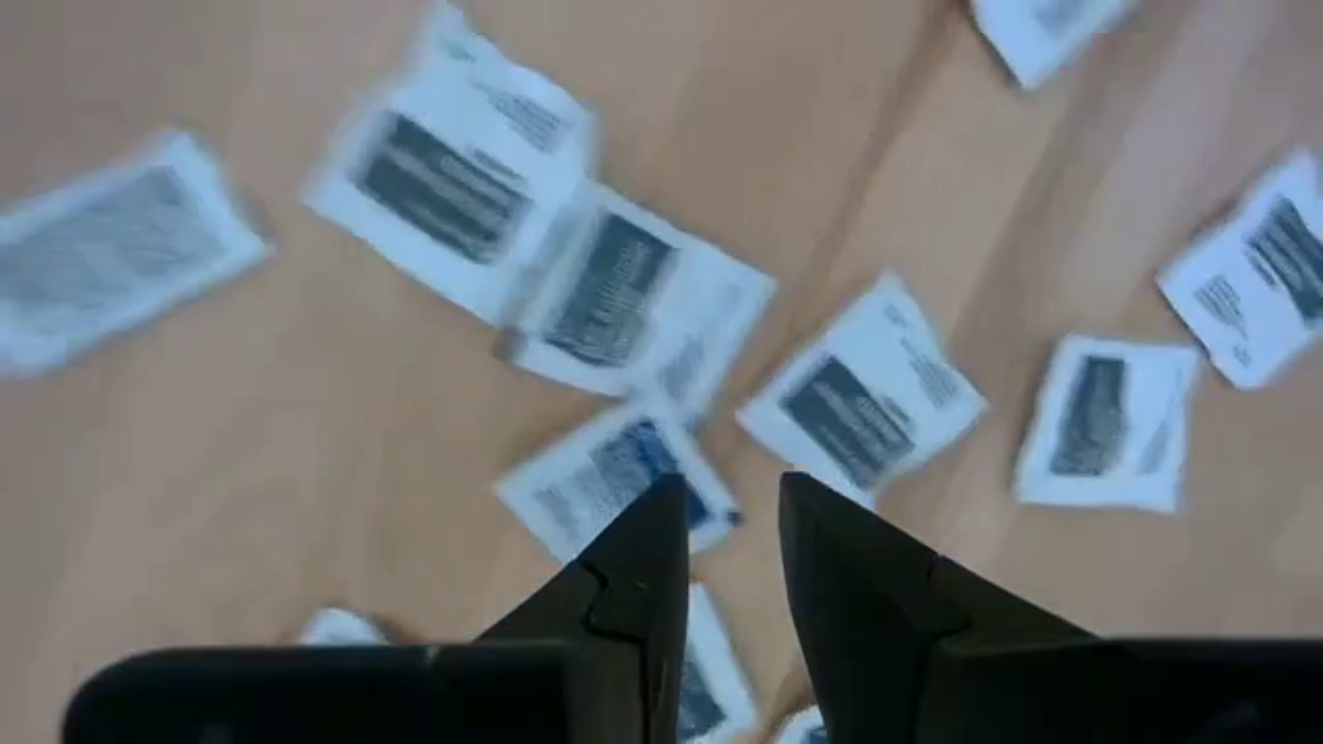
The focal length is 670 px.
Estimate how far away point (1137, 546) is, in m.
0.21
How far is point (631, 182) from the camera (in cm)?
16.3
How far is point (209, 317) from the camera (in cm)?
15.3
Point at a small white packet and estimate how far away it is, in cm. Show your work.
Position in the image: (120, 244)
Opposite edges: (71, 184), (141, 322)
Apparent size = √((141 − 71)² + (322 − 184)²) = 155 px
True size ≈ 3.2 cm
Distance from the camera = focal length × true size ÷ apparent size = 670 × 3.2 ÷ 155 = 13.8 cm
